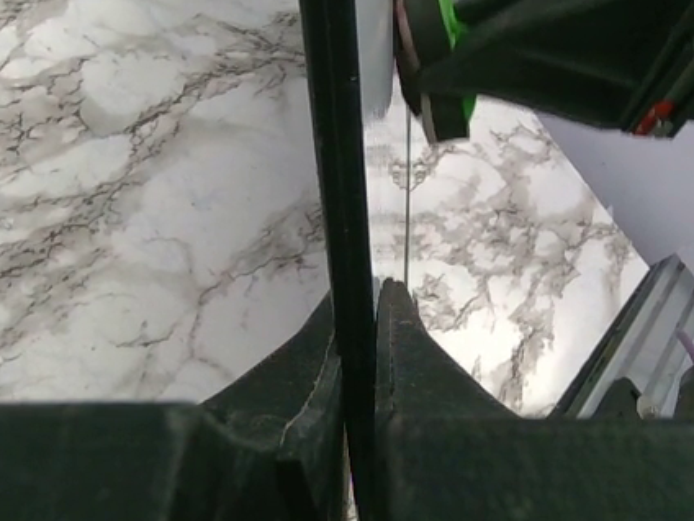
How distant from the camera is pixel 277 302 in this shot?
0.38m

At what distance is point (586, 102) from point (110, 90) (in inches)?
10.75

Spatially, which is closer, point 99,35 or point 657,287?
point 99,35

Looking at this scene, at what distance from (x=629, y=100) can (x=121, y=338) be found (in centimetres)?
25.2

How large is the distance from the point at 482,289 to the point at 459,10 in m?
0.28

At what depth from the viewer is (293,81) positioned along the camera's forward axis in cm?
46.5

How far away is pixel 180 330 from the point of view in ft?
1.11

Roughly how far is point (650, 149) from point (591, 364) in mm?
249

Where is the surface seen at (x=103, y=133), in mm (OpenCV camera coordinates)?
(-135, -71, 364)

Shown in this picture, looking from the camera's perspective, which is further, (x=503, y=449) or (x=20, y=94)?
(x=20, y=94)

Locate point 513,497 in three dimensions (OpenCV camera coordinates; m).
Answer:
(0.008, 0.012, 0.033)

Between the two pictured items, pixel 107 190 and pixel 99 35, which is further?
pixel 99 35

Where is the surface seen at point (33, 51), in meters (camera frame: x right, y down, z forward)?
(-0.174, -0.116, 0.362)

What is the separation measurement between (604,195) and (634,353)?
0.18 meters

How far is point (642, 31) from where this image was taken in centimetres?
20.2

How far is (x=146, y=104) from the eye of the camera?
38.7 cm

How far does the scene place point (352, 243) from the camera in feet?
0.29

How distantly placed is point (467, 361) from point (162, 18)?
306mm

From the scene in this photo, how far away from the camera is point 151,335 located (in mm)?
330

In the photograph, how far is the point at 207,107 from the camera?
0.41 metres

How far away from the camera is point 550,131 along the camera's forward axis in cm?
64.7

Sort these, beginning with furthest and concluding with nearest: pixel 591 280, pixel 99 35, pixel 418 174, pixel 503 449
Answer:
pixel 591 280
pixel 418 174
pixel 99 35
pixel 503 449

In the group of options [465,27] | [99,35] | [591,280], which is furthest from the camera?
[591,280]
